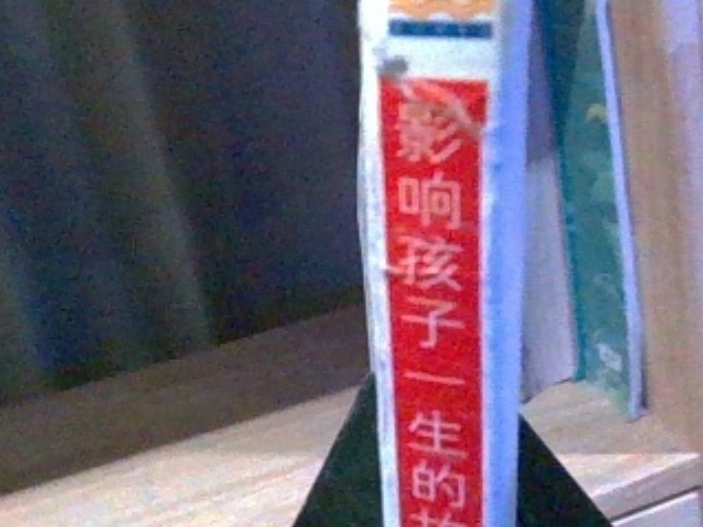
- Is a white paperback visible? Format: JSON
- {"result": true}
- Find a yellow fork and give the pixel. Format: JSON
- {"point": null}
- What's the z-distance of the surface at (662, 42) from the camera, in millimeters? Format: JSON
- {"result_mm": 373}
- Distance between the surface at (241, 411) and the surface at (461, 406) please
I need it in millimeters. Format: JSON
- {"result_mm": 533}
